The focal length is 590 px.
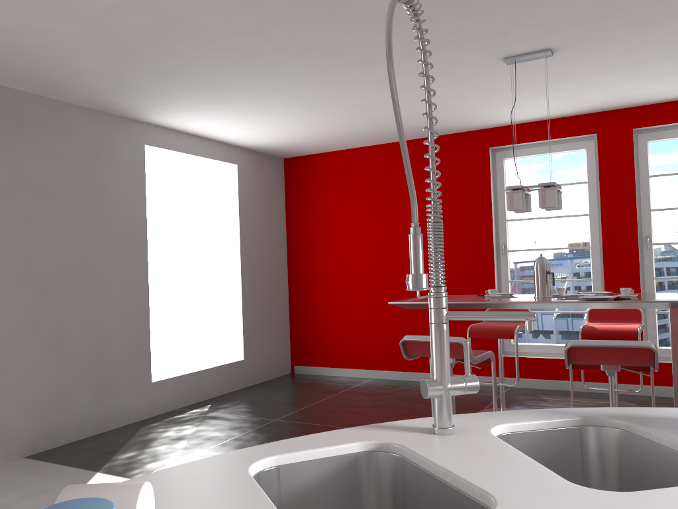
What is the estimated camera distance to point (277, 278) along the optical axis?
22.7 feet

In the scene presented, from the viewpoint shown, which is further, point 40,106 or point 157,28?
point 40,106

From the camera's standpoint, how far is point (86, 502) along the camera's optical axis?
0.63m

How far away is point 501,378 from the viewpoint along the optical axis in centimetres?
474

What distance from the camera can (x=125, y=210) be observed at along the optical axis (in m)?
4.99

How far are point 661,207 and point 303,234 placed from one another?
12.3ft

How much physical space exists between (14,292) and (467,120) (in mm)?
4097

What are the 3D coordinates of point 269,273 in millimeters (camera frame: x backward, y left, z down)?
(-6790, 800, 218)

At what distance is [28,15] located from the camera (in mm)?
3028

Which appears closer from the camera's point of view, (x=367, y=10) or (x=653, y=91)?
(x=367, y=10)

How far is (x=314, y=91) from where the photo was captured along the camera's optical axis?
4.49 meters

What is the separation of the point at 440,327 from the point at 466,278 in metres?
4.93

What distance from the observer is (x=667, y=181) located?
5296 mm

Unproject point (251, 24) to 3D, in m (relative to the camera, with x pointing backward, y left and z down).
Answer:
(-3.24, 0.48, -1.27)

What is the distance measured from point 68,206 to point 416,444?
4.08 m

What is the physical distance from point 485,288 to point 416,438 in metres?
4.91

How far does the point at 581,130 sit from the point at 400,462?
5.11 meters

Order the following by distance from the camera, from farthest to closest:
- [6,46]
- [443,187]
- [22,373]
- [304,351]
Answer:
1. [304,351]
2. [443,187]
3. [22,373]
4. [6,46]

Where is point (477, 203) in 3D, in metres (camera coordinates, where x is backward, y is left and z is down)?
(-6.00, -1.42, -0.52)

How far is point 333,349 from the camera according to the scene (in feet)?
22.3

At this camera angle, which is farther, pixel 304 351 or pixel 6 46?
pixel 304 351

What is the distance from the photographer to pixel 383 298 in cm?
651

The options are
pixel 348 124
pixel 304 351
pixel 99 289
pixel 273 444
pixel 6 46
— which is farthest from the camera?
pixel 304 351
